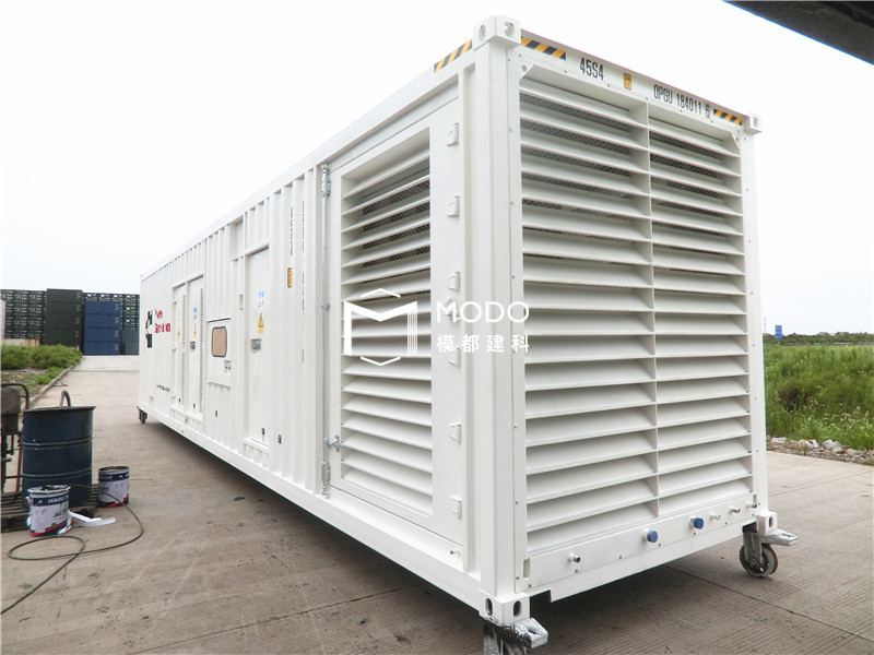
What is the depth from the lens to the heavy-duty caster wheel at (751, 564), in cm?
420.4
